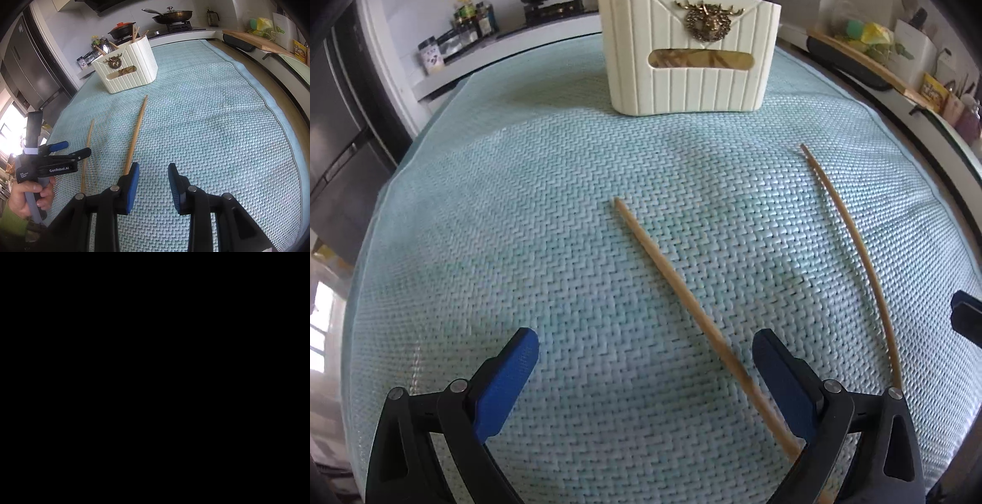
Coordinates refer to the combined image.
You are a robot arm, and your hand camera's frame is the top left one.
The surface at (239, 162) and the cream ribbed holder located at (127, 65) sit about 314mm from each other.
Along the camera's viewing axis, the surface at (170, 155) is 170mm out.
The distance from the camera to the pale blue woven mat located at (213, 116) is 187mm.
